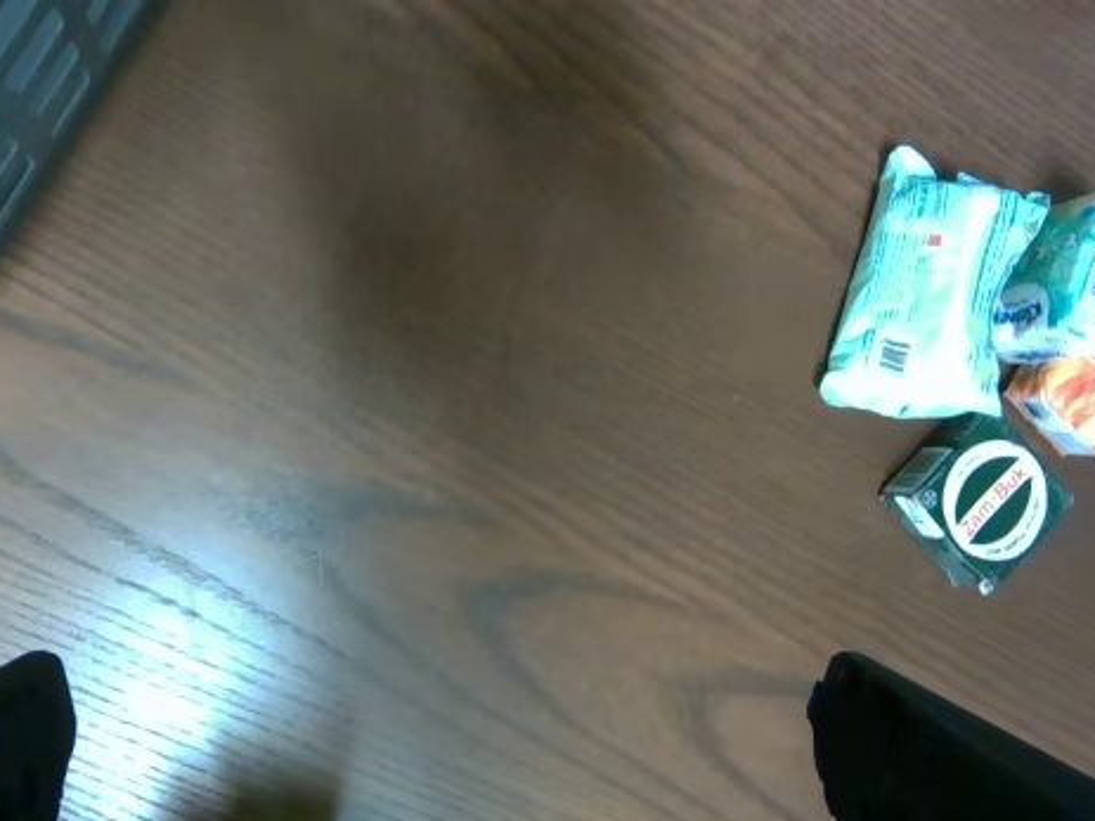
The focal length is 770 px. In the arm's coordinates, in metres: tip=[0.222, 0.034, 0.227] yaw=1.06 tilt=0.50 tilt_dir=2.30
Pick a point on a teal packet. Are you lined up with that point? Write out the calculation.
Teal packet: pixel (1058, 304)
Spot straight below the gripper: (336, 511)
Gap right in the image ≈ 0.308 m
Gap up in the image ≈ 0.095 m
Image right, in the arm's axes = (cos(yaw), sin(yaw)) = (cos(1.06), sin(1.06)) = (0.489, 0.872)
Image up, in the arm's axes = (-sin(yaw), cos(yaw)) = (-0.872, 0.489)
Move = gap right * image right + gap up * image up = 0.308 * (0.489, 0.872) + 0.095 * (-0.872, 0.489) = (0.068, 0.315) m
Goal = tip + move = (0.222, 0.034) + (0.068, 0.315) = (0.290, 0.349) m
Distance to move = sqrt(0.068^2 + 0.315^2) = 0.322 m
Lined up (within 0.02 m)? 0.322 >= 0.02, so no
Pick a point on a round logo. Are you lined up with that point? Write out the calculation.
Round logo: pixel (994, 483)
Spot straight below the gripper: (336, 511)
Gap right in the image ≈ 0.302 m
Gap up in the image ≈ 0.016 m
Image right, in the arm's axes = (cos(yaw), sin(yaw)) = (cos(1.06), sin(1.06)) = (0.489, 0.872)
Image up, in the arm's axes = (-sin(yaw), cos(yaw)) = (-0.872, 0.489)
Move = gap right * image right + gap up * image up = 0.302 * (0.489, 0.872) + 0.016 * (-0.872, 0.489) = (0.134, 0.271) m
Goal = tip + move = (0.222, 0.034) + (0.134, 0.271) = (0.356, 0.305) m
Distance to move = sqrt(0.134^2 + 0.271^2) = 0.302 m
Lined up (within 0.02 m)? 0.302 >= 0.02, so no
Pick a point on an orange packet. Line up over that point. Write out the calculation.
Orange packet: pixel (1079, 393)
Spot straight below the gripper: (336, 511)
Gap right in the image ≈ 0.340 m
Gap up in the image ≈ 0.058 m
Image right, in the arm's axes = (cos(yaw), sin(yaw)) = (cos(1.06), sin(1.06)) = (0.489, 0.872)
Image up, in the arm's axes = (-sin(yaw), cos(yaw)) = (-0.872, 0.489)
Move = gap right * image right + gap up * image up = 0.340 * (0.489, 0.872) + 0.058 * (-0.872, 0.489) = (0.116, 0.325) m
Goal = tip + move = (0.222, 0.034) + (0.116, 0.325) = (0.338, 0.359) m
Distance to move = sqrt(0.116^2 + 0.325^2) = 0.345 m
Lined up before moving (within 0.02 m)? 0.345 >= 0.02, so no
